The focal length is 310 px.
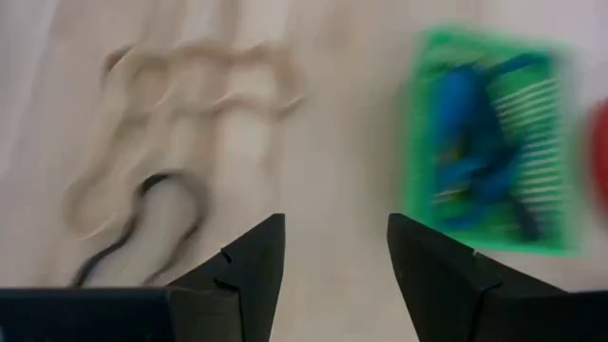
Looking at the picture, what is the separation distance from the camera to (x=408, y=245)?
8.7 centimetres

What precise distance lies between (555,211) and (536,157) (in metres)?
0.043

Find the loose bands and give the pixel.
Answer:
[191, 76]

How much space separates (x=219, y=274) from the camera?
6.3cm

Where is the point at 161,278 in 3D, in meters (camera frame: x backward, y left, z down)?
(-0.221, 0.104, 0.078)

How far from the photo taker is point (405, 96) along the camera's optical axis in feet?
0.887

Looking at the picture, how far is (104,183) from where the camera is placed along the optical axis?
0.227 m

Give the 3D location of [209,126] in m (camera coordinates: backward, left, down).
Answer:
(-0.245, 0.076, -0.036)

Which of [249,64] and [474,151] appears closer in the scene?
[474,151]

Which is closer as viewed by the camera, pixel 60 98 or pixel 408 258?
pixel 408 258

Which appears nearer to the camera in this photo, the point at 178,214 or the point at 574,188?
the point at 178,214

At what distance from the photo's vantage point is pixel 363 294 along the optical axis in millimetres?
237

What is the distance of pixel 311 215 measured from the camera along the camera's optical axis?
0.243 m

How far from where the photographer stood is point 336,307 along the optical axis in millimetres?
233

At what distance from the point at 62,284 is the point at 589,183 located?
0.438 metres

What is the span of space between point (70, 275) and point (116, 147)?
0.096 meters

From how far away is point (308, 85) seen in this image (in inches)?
10.26

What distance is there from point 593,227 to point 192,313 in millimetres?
359
